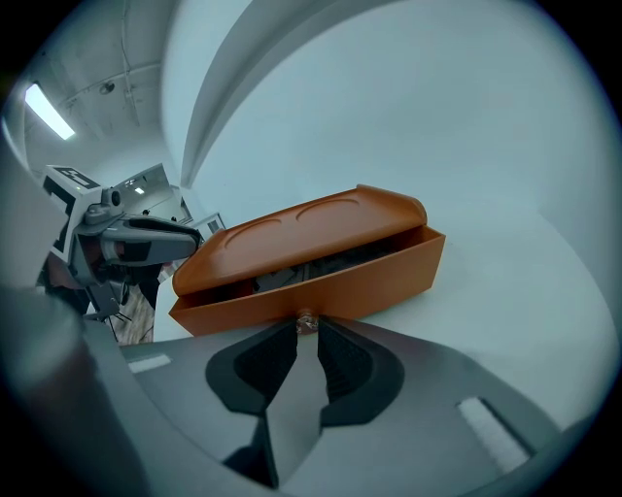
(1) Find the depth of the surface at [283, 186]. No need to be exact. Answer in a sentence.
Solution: The camera is separated from the surface at [283, 186] by 67 centimetres.
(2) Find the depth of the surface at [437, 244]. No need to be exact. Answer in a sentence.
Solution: The camera is separated from the surface at [437, 244] by 11 centimetres.
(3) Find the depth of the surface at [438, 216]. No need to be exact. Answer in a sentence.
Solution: The camera is separated from the surface at [438, 216] by 28 centimetres.
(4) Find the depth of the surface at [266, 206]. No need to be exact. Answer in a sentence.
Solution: The camera is separated from the surface at [266, 206] by 86 centimetres.
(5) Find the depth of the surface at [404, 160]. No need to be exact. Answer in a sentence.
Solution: The camera is separated from the surface at [404, 160] by 32 centimetres.
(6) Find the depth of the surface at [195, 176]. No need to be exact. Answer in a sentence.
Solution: The camera is separated from the surface at [195, 176] by 156 centimetres.
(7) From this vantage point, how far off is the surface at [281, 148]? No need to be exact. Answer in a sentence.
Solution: Measured from the camera, the surface at [281, 148] is 54 centimetres away.
